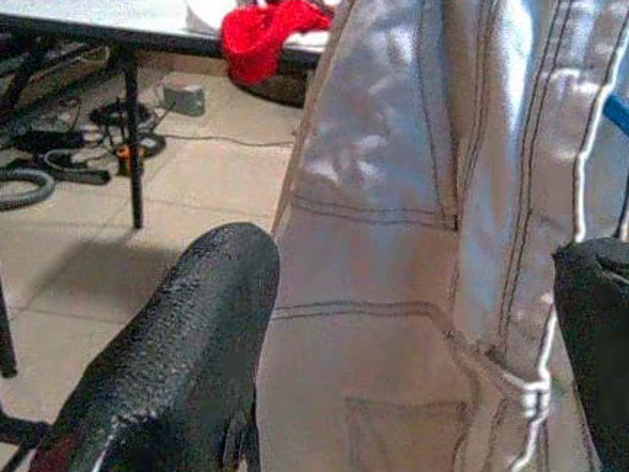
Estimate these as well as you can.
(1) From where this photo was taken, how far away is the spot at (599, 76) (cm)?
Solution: Depth: 17.7cm.
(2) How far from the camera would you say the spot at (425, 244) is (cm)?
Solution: Roughly 23.4cm from the viewpoint.
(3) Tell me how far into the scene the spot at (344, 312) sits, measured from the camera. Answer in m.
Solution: I'd estimate 0.256m.
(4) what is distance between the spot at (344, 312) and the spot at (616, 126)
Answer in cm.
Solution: 13.2cm or so.
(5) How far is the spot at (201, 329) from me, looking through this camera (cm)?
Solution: It's 7.0cm away.
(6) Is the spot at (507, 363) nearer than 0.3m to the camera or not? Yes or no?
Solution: yes
